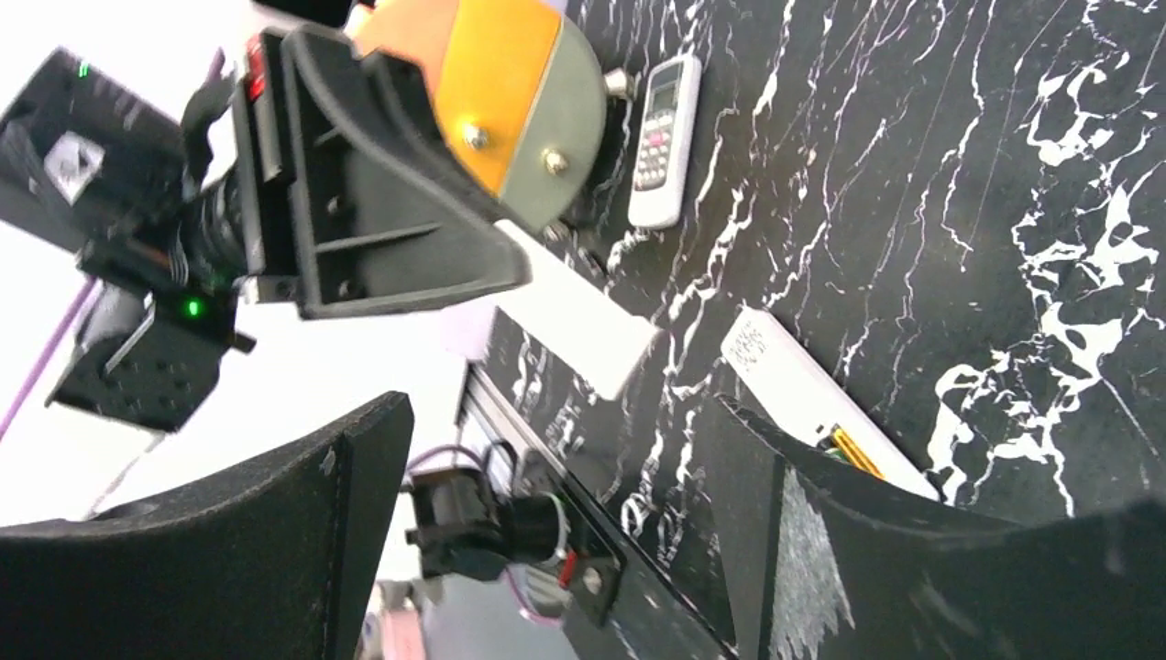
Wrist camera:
measured depth of the remote control at <674, 79>: 46.8 centimetres.
length (the remote control at <674, 79>): 13.6 centimetres.
